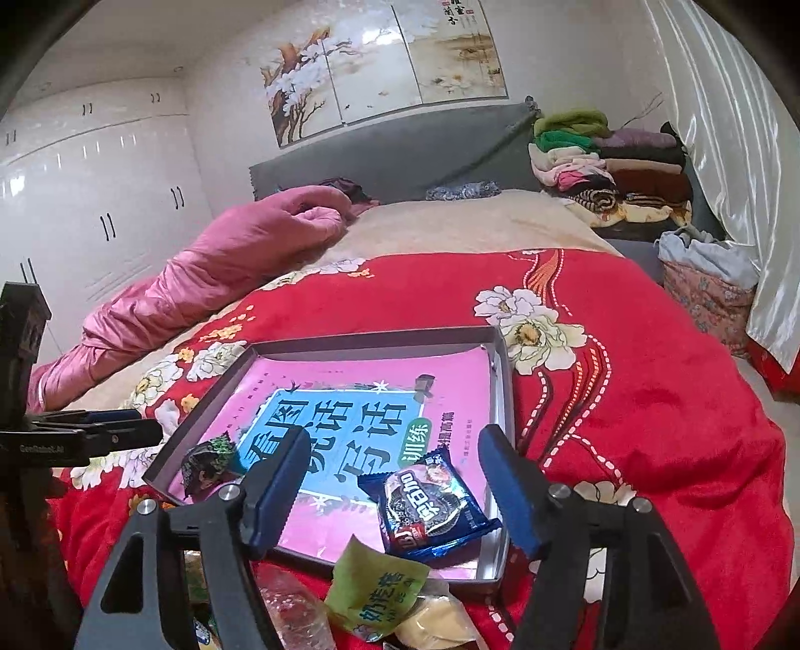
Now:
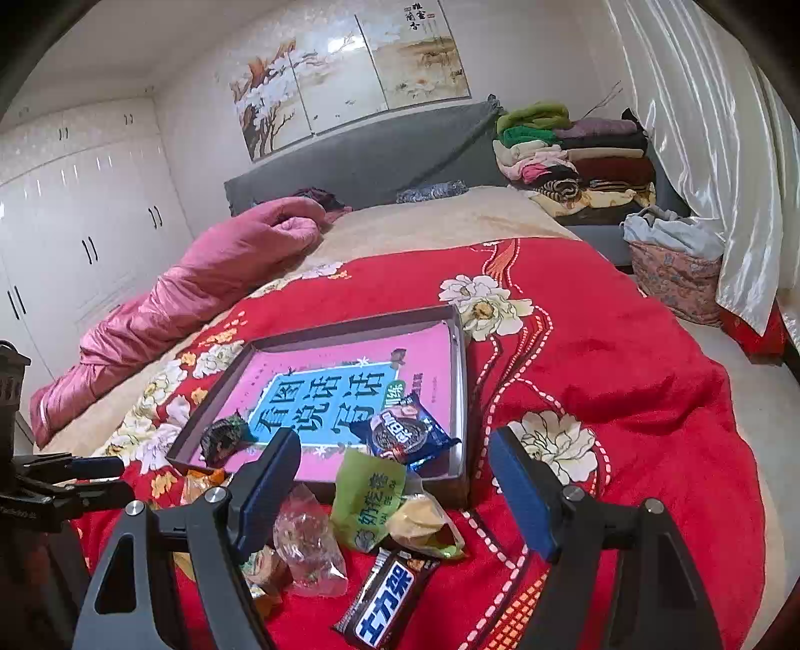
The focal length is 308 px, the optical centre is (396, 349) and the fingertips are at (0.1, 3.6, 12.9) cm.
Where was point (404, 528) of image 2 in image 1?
[418, 641]
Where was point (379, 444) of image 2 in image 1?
[395, 517]
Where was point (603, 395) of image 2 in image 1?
[669, 463]
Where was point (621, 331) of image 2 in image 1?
[685, 379]
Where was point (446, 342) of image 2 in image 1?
[485, 373]
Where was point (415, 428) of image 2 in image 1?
[443, 501]
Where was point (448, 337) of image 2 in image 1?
[487, 366]
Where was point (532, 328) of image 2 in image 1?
[587, 365]
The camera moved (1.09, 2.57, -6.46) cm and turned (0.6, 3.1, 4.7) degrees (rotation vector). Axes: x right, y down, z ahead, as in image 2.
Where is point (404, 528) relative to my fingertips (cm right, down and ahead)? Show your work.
Same point in image 1: (418, 641)
Lens distortion: too large to triangulate
Estimated depth ≈ 15.3 cm
Right of the camera ≈ 0.4 cm
Down from the camera ≈ 10.1 cm
Offset = (right, down, depth) - fingertips = (0.4, 10.1, 15.3) - (0.1, 3.6, 12.9) = (0.3, 6.5, 2.4) cm
Between the fingers? no
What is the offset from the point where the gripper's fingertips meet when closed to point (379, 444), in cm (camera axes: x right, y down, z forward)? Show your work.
Same point in image 1: (395, 517)
Lens distortion: too large to triangulate
Estimated depth ≈ 21.4 cm
Right of the camera ≈ -1.2 cm
Down from the camera ≈ 6.8 cm
Offset = (right, down, depth) - fingertips = (-1.2, 6.8, 21.4) - (0.1, 3.6, 12.9) = (-1.3, 3.2, 8.5) cm
Between the fingers? no
